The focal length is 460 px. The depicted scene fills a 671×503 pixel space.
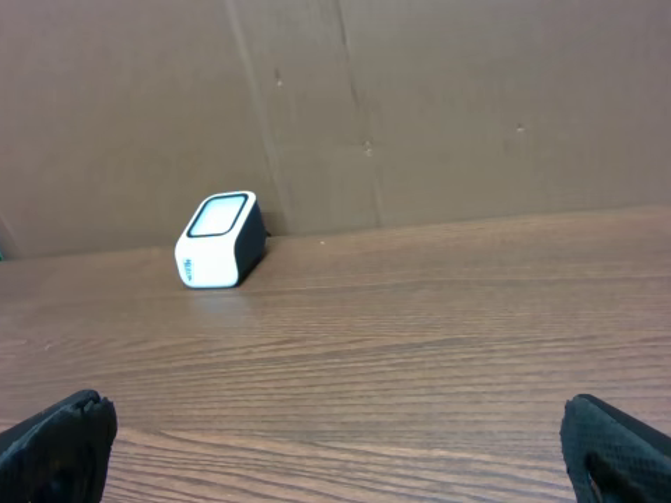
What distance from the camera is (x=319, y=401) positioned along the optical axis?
14.34 inches

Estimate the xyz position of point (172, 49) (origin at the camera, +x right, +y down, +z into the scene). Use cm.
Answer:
(-22.4, -27.9, 62.6)

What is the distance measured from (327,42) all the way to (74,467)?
564 millimetres

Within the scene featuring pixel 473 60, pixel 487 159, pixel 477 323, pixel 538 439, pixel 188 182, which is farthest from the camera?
pixel 188 182

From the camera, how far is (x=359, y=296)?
493mm

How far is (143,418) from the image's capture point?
1.291ft

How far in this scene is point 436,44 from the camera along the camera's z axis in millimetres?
526

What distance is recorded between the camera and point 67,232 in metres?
0.86

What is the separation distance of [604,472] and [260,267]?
0.56m

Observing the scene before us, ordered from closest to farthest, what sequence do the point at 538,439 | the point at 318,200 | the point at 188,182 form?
the point at 538,439 < the point at 318,200 < the point at 188,182

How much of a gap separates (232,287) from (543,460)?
1.347 ft

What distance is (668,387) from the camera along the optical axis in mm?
299

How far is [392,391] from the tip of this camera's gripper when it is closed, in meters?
0.28

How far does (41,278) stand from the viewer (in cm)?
76.9

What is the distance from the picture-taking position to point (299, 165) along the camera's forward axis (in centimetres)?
64.9

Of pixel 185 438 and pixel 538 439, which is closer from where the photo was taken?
pixel 538 439

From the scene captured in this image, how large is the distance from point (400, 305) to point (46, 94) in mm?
665

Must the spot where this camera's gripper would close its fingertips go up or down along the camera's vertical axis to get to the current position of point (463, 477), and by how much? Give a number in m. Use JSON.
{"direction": "down", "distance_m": 0.105}

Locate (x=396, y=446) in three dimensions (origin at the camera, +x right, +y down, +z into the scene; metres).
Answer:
(0.042, 0.133, 0.309)

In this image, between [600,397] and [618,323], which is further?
[618,323]

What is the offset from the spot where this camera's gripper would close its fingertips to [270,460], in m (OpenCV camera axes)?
(-0.048, 0.114, 0.227)

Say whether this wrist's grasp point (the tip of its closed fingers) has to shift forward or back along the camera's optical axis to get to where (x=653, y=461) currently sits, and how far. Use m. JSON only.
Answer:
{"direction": "back", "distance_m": 0.028}

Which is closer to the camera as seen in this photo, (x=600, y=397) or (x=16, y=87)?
(x=600, y=397)

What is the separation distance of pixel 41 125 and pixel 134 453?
0.64 m

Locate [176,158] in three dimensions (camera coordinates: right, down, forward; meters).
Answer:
(-0.246, -0.144, 0.707)

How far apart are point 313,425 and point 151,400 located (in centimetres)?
16.5

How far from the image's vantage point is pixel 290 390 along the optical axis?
383 mm
